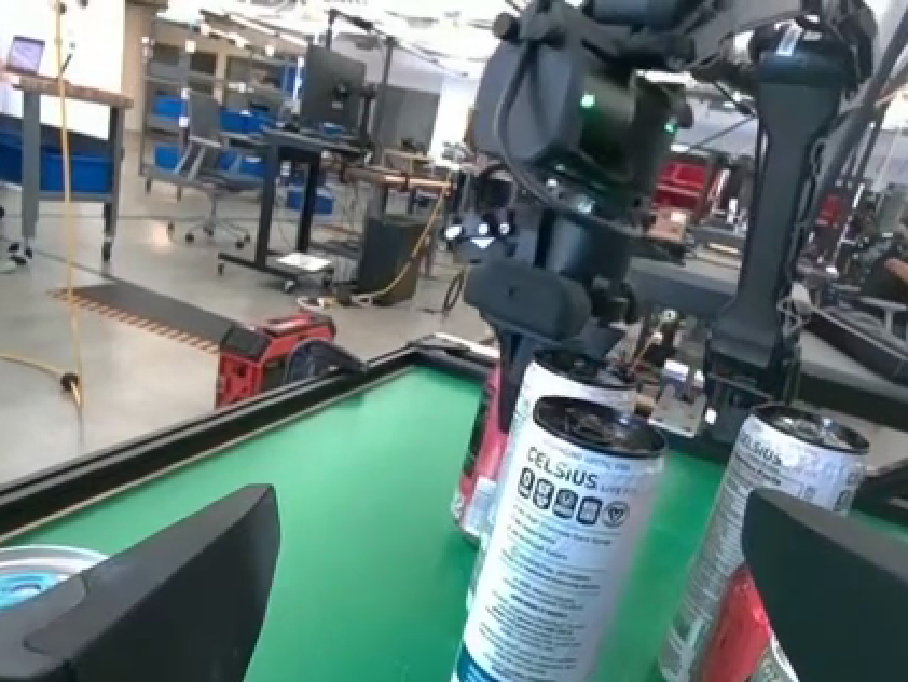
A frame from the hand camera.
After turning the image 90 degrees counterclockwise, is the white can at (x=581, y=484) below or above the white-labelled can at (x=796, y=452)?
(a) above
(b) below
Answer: (b) below
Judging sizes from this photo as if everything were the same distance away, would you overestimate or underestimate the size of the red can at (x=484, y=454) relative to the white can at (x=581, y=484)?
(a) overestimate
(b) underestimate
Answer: (b) underestimate
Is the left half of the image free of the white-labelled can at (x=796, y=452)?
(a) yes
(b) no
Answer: (a) yes
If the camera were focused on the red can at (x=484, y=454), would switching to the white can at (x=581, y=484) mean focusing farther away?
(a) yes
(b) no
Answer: (b) no
